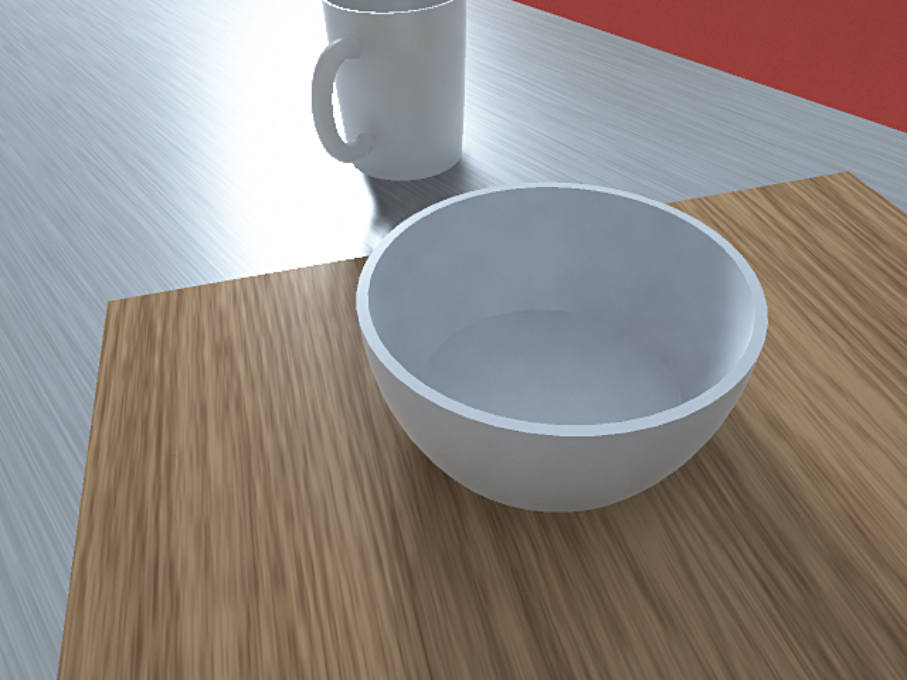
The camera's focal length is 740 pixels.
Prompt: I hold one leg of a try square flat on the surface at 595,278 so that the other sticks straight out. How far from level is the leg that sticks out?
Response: approximately 20 deg

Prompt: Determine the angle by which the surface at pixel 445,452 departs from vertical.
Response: approximately 12 deg

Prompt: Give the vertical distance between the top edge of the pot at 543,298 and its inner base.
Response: approximately 0.050 metres

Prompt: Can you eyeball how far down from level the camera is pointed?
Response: approximately 42 deg

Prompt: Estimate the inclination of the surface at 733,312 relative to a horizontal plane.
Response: approximately 83 deg

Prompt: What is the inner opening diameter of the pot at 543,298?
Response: approximately 0.120 metres

